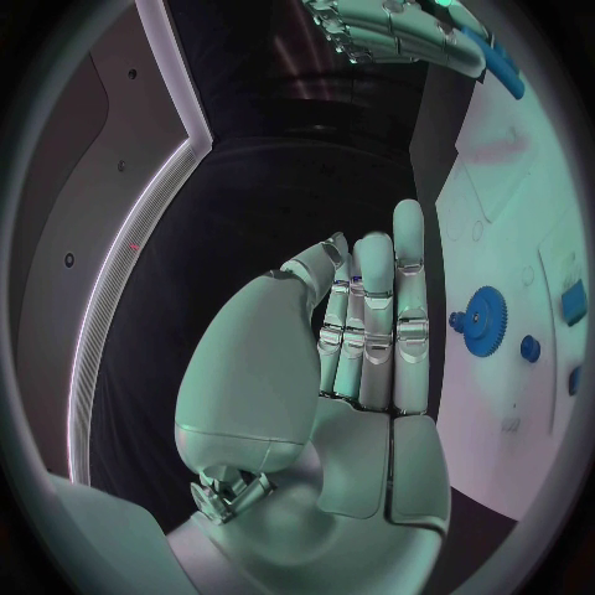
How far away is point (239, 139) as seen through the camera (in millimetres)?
1055

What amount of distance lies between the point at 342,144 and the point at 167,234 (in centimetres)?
118.0

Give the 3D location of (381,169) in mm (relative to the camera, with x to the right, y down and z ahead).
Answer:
(426, -532, 715)

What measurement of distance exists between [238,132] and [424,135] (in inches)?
51.18

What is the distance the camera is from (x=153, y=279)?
77.1 centimetres

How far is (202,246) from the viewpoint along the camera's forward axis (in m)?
0.764

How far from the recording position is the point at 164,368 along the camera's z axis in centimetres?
60.1

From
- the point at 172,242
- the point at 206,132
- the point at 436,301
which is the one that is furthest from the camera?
the point at 206,132

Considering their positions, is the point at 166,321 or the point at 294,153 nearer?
the point at 166,321

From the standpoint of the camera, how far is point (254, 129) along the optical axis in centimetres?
98.7

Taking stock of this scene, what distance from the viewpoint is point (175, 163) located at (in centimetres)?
95.1

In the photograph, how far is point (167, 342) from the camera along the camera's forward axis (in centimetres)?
63.5

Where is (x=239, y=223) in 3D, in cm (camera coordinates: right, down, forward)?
(-28.9, -28.5, 75.6)

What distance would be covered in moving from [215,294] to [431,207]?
0.775 metres

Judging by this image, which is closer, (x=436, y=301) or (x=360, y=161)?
(x=436, y=301)

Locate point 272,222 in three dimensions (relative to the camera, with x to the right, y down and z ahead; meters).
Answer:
(-0.122, -0.268, 0.720)

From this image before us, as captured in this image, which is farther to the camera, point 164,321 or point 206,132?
point 206,132

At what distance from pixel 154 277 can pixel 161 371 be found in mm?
468

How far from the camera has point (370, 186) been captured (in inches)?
27.25

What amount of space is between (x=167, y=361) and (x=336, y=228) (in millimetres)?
890

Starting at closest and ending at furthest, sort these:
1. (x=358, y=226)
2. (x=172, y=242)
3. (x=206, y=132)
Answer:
(x=358, y=226)
(x=172, y=242)
(x=206, y=132)

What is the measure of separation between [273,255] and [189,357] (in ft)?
1.643

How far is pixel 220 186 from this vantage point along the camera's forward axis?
0.893 meters
